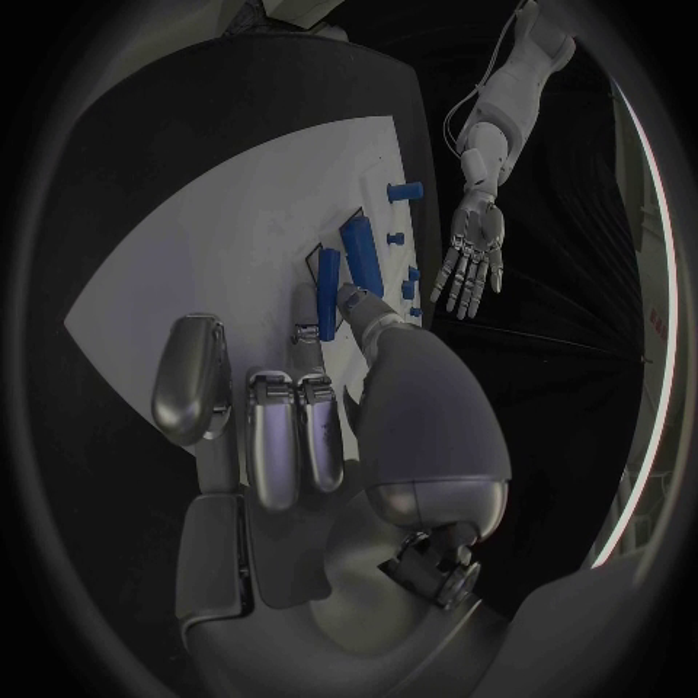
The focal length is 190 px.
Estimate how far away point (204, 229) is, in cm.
7.6
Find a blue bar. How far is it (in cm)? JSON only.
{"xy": [356, 236], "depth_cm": 13.5}
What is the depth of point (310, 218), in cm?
13.0
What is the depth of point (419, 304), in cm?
40.9
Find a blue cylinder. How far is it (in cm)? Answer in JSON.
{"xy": [327, 272], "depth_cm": 12.3}
